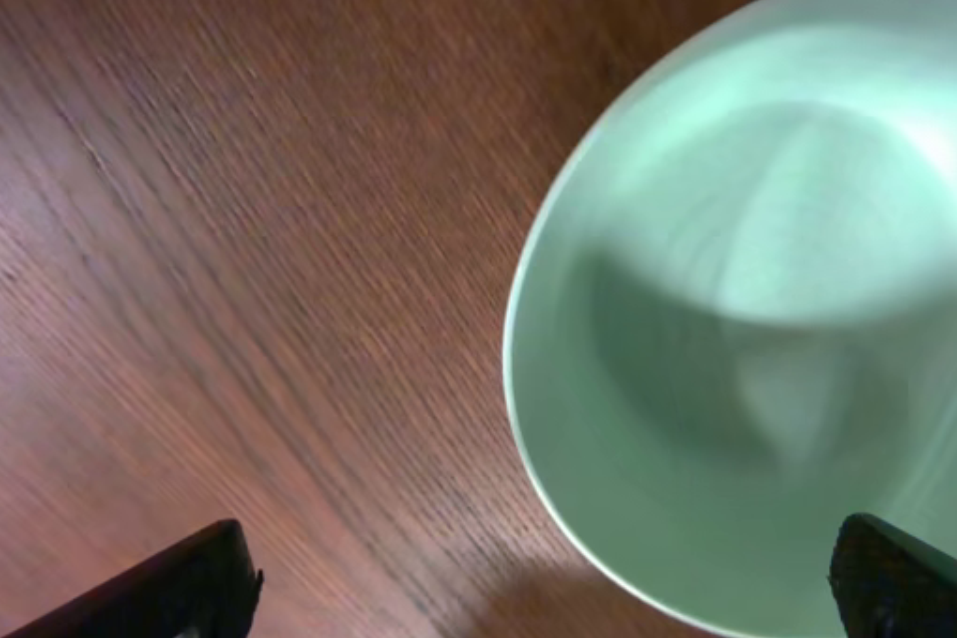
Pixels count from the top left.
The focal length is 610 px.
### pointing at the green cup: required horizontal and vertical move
Right 68 millimetres, then up 13 millimetres.

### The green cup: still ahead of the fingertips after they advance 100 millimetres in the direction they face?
No.

